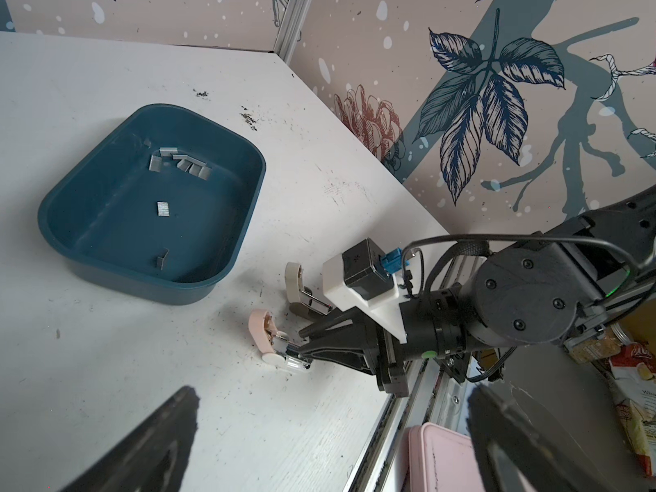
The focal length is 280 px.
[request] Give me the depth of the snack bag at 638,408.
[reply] 0.560 m or so.
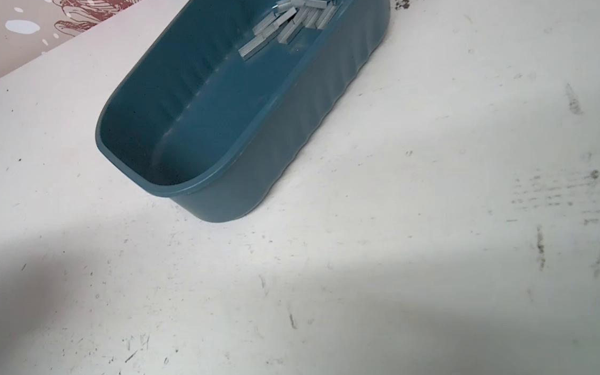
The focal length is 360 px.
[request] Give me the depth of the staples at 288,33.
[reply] 0.344 m or so.
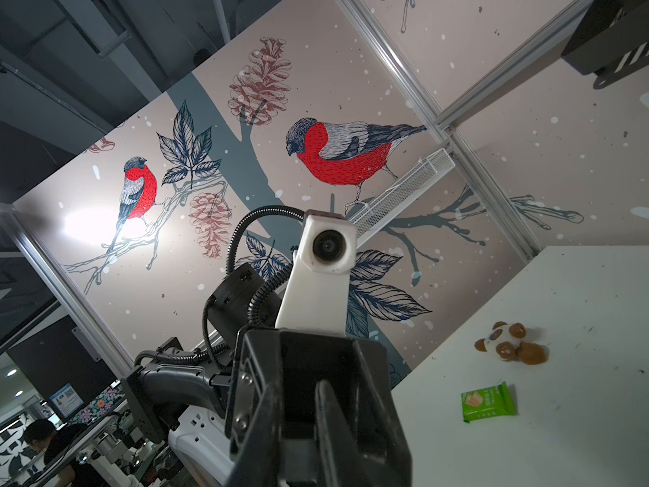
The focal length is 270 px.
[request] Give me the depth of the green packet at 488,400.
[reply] 0.494 m or so.
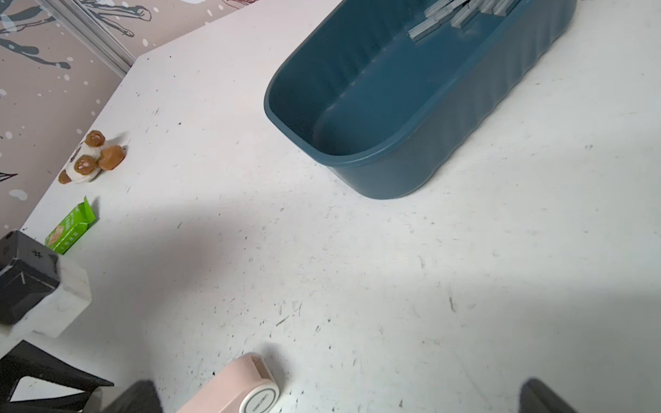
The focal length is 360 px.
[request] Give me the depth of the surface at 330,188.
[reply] 0.308 m or so.
